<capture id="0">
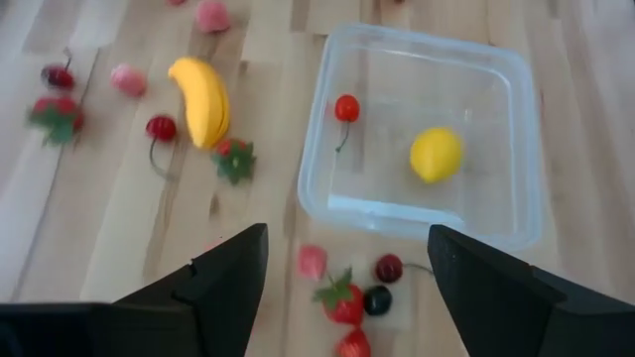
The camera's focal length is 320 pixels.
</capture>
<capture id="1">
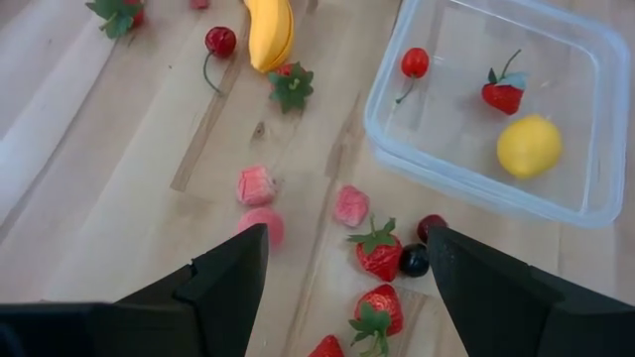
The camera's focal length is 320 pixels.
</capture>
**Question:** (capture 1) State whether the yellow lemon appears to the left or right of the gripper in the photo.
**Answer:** right

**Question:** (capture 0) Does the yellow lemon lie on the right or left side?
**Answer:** right

